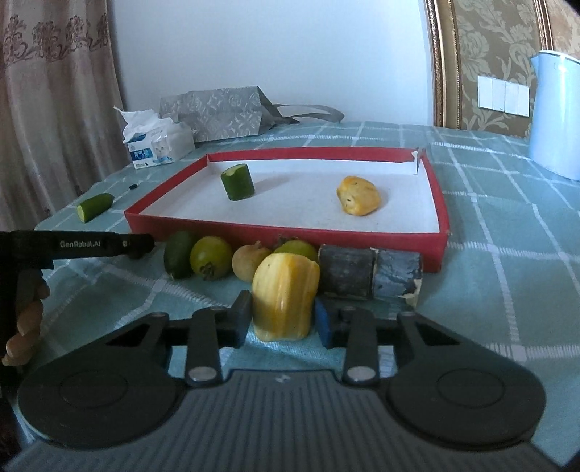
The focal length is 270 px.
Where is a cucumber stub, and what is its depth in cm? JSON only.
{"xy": [236, 179], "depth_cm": 30.5}
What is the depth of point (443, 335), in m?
0.068
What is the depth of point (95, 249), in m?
0.165
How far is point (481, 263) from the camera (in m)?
0.175
